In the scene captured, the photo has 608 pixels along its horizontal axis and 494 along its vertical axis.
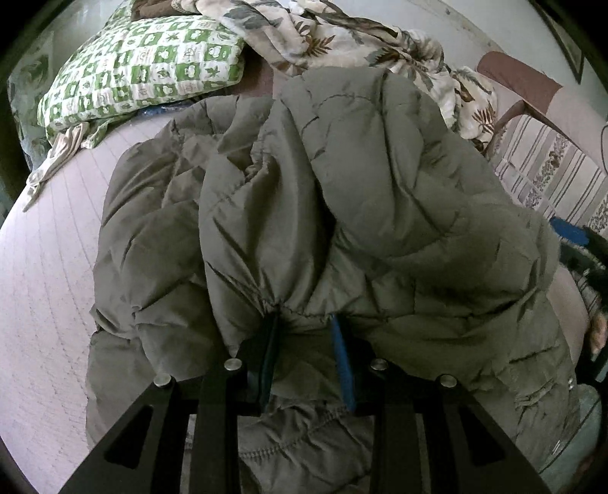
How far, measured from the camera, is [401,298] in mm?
108

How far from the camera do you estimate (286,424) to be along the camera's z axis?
0.103m

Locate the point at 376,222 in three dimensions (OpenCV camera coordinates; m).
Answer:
(0.029, -0.015, 0.088)

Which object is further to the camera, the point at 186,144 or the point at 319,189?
the point at 186,144

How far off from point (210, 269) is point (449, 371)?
0.133 m

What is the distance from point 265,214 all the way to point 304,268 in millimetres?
32

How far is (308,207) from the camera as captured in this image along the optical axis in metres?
0.105

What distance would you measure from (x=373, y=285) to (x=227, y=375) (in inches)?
3.06

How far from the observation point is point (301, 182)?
0.345 ft

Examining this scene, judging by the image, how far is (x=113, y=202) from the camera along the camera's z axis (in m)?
0.146

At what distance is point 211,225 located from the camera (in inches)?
4.15

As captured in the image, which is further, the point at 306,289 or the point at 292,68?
the point at 292,68

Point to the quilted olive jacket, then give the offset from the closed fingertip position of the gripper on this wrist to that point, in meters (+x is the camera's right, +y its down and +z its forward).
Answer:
(342, 198), offset (0.017, -0.061, -0.038)

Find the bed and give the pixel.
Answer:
(45,266)

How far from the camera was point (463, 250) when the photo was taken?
0.272 feet

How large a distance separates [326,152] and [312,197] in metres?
0.022

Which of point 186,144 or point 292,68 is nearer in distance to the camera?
point 186,144

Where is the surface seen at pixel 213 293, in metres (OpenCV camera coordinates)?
(-0.043, 0.016, 0.106)

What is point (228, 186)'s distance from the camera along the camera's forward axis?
0.371 ft
